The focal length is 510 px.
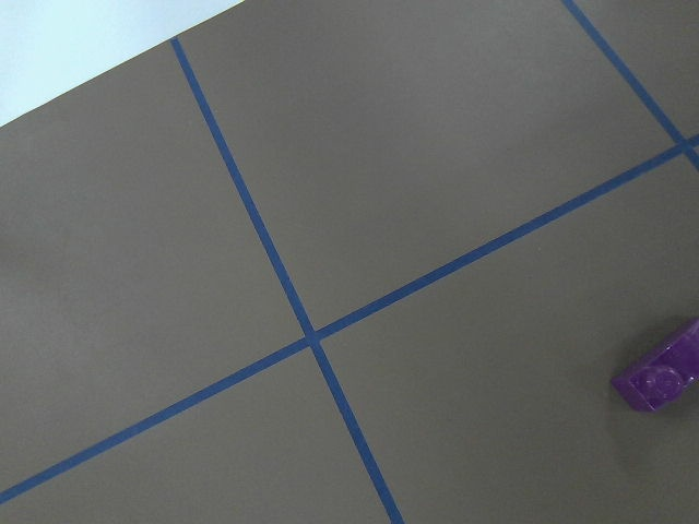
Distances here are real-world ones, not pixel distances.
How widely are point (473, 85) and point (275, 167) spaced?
0.224 metres

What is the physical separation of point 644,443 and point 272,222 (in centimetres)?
39.1

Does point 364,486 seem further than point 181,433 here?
No

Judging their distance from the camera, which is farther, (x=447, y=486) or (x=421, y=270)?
(x=421, y=270)

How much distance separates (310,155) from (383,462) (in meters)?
0.311

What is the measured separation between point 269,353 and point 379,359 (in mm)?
106

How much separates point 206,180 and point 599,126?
40.4 centimetres

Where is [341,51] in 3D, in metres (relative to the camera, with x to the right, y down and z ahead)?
(-0.010, -0.237, 0.565)

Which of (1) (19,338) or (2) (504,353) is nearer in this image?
(2) (504,353)

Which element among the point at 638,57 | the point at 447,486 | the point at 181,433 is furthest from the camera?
the point at 638,57

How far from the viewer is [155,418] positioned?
0.483m

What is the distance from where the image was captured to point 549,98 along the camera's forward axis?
51.6cm

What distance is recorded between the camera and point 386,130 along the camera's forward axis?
0.531 metres

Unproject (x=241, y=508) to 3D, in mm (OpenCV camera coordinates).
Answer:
(-96, 217, 452)

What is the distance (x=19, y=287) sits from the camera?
539mm

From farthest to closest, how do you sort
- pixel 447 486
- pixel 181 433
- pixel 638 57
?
pixel 638 57, pixel 181 433, pixel 447 486

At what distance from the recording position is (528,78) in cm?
52.6

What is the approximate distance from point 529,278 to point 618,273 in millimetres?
79

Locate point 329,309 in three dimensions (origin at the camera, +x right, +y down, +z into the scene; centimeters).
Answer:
(-2.0, 4.3, 48.9)

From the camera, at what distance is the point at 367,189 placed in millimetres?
517

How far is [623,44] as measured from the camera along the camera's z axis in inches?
20.54

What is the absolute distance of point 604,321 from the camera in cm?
45.2

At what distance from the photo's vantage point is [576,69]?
52.1 cm
